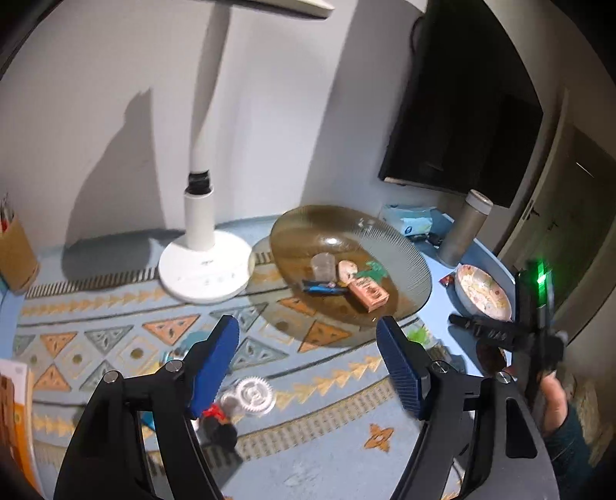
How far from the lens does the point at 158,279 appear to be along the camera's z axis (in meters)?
0.316

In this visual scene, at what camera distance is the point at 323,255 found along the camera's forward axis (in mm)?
403

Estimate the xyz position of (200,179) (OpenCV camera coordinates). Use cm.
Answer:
(-14.7, -10.9, 29.6)

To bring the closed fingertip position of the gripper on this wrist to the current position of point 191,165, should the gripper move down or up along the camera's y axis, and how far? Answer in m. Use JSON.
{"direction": "up", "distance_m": 0.159}

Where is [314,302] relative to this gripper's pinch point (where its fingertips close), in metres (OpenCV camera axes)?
(0.011, 0.020, 0.148)

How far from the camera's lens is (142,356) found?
0.221m

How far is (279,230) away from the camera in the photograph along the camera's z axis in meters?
0.375

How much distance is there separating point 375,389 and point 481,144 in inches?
24.01

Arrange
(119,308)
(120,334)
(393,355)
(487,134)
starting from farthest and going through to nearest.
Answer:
(487,134)
(119,308)
(120,334)
(393,355)

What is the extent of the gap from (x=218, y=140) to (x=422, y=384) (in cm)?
39.7

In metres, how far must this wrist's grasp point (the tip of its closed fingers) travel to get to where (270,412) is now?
0.167

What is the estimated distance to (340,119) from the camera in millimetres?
390

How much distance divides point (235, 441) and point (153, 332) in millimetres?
173

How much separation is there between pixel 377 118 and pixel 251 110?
0.846 feet

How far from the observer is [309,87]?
328mm

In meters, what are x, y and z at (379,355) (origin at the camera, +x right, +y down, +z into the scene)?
(0.105, 0.140, 0.302)

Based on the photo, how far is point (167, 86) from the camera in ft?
0.769

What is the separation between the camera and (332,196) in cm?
51.2

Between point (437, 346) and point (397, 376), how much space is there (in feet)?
1.077

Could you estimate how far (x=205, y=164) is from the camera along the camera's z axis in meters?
0.288

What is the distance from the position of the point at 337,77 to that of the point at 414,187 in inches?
15.12

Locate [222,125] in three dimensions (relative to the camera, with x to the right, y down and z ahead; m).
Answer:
(-0.131, -0.208, 0.318)

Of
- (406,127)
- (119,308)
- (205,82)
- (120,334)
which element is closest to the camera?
(205,82)

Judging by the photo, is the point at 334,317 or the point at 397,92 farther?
the point at 397,92

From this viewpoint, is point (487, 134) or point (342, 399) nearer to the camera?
point (342, 399)

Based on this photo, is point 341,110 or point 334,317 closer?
point 334,317

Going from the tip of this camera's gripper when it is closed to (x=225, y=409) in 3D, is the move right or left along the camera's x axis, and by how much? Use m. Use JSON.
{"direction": "left", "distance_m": 0.085}
